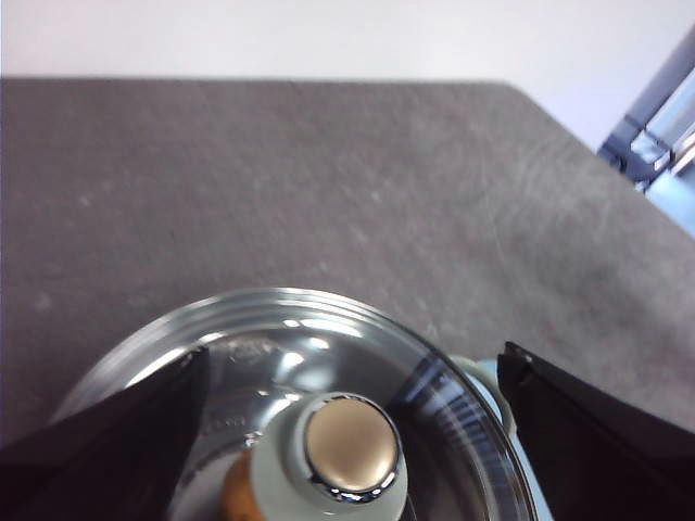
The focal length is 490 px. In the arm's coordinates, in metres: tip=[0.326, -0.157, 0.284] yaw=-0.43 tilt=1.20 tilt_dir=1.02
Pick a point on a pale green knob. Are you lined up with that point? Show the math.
Pale green knob: pixel (348, 449)
Spot straight below the gripper: (280, 510)
Offset right in the image ≈ 0.022 m
Offset up in the image ≈ 0.018 m
Image right, in the arm's axes = (cos(yaw), sin(yaw)) = (cos(-0.43), sin(-0.43)) = (0.909, -0.417)
Image up, in the arm's axes = (-sin(yaw), cos(yaw)) = (0.417, 0.909)
Move = offset right × image right + offset up × image up = 0.022 × (0.909, -0.417) + 0.018 × (0.417, 0.909) = (0.028, 0.007) m
Target = tip + move = (0.326, -0.157) + (0.028, 0.007) = (0.354, -0.150) m
Length of the move = √(0.028² + 0.007²) = 0.029 m
Lined up (within 0.02 m)? 0.029 ≥ 0.02, so no
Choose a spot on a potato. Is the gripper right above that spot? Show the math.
Potato: pixel (236, 492)
Spot straight below the gripper: (280, 510)
Offset right in the image ≈ -0.014 m
Offset up in the image ≈ 0.038 m
Image right, in the arm's axes = (cos(yaw), sin(yaw)) = (cos(-0.43), sin(-0.43)) = (0.909, -0.417)
Image up, in the arm's axes = (-sin(yaw), cos(yaw)) = (0.417, 0.909)
Move = offset right × image right + offset up × image up = -0.014 × (0.909, -0.417) + 0.038 × (0.417, 0.909) = (0.003, 0.040) m
Target = tip + move = (0.326, -0.157) + (0.003, 0.040) = (0.329, -0.117) m
Length of the move = √(0.003² + 0.040²) = 0.040 m
Lined up (within 0.02 m)? 0.040 ≥ 0.02, so no
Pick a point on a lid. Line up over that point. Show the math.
Lid: pixel (294, 359)
Spot straight below the gripper: (280, 510)
Offset right in the image ≈ 0.008 m
Offset up in the image ≈ 0.119 m
Image right, in the arm's axes = (cos(yaw), sin(yaw)) = (cos(-0.43), sin(-0.43)) = (0.909, -0.417)
Image up, in the arm's axes = (-sin(yaw), cos(yaw)) = (0.417, 0.909)
Move = offset right × image right + offset up × image up = 0.008 × (0.909, -0.417) + 0.119 × (0.417, 0.909) = (0.057, 0.105) m
Target = tip + move = (0.326, -0.157) + (0.057, 0.105) = (0.383, -0.052) m
Length of the move = √(0.057² + 0.105²) = 0.119 m
Lined up before moving (within 0.02 m)? 0.119 ≥ 0.02, so no
